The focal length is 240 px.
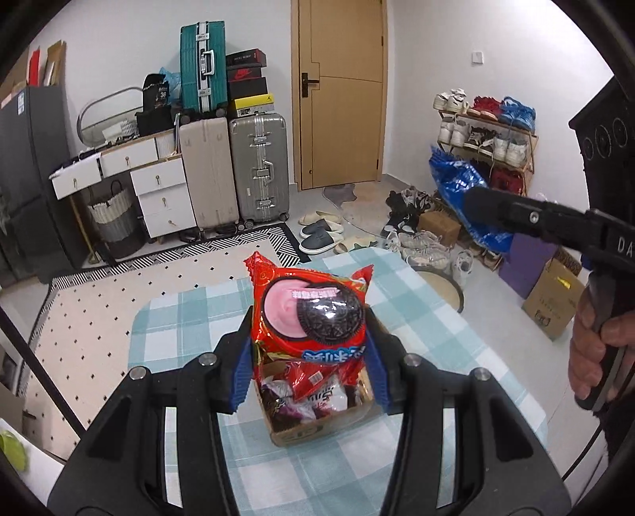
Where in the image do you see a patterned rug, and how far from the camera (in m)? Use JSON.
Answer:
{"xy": [118, 293], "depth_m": 1.110}

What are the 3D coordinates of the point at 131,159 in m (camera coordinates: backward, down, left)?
(-1.102, -0.543, 1.077)

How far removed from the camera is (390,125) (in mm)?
2164

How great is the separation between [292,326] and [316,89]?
215.5 centimetres

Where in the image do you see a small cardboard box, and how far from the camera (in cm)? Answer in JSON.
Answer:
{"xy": [310, 432], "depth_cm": 24.8}

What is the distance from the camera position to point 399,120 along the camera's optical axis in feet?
6.697

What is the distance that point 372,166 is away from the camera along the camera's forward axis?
2.392 meters

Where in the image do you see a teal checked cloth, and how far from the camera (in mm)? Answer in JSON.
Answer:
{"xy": [190, 329], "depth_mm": 459}

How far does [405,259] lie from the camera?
127.0 centimetres

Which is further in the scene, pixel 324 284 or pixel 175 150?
pixel 175 150

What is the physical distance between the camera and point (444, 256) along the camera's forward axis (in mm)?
1223

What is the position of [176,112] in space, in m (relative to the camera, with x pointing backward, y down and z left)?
(-1.160, -0.847, 0.821)

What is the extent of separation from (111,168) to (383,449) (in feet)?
5.694

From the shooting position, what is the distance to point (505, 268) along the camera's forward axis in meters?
1.154

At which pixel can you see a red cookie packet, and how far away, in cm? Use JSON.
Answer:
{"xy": [310, 313], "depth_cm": 10.7}

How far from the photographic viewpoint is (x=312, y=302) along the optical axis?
0.110m

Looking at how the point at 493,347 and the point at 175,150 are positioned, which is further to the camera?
the point at 175,150

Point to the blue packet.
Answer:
(460, 183)

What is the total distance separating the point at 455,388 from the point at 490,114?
1.534 m

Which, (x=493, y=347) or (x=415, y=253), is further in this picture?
(x=415, y=253)

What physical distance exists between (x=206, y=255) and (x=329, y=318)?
1460 mm

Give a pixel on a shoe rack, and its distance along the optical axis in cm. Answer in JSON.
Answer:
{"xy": [488, 134], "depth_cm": 107.3}

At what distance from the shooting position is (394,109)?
2.035 metres
